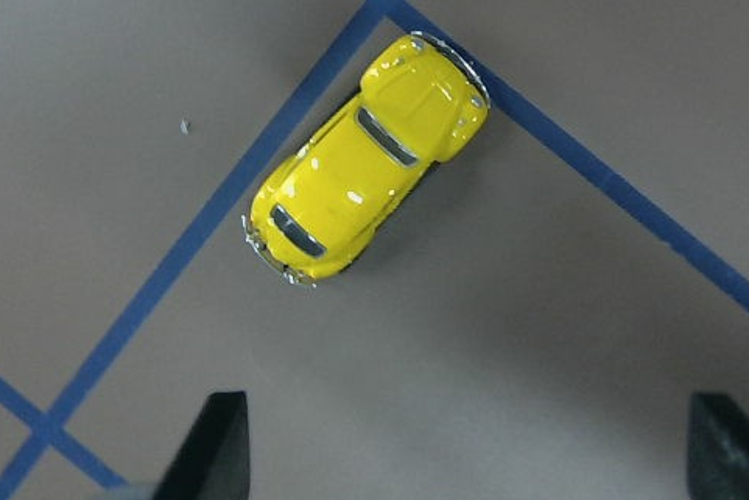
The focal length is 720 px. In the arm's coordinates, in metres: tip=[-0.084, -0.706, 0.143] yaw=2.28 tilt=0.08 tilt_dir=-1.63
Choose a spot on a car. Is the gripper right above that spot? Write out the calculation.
Car: pixel (419, 108)
Spot straight below the gripper: (460, 266)
Error right in the picture ≈ -0.014 m
Error up in the picture ≈ 0.068 m
Picture right, in the arm's axes = (cos(yaw), sin(yaw)) = (cos(2.28), sin(2.28)) = (-0.651, 0.759)
Picture up, in the arm's axes = (-sin(yaw), cos(yaw)) = (-0.759, -0.651)
Move = error right × picture right + error up × picture up = -0.014 × (-0.651, 0.759) + 0.068 × (-0.759, -0.651) = (-0.042, -0.055) m
Target = tip + move = (-0.084, -0.706) + (-0.042, -0.055) = (-0.126, -0.761) m
Length of the move = √((-0.042)² + (-0.055)²) = 0.069 m
Lined up (within 0.02 m)? 0.069 ≥ 0.02, so no
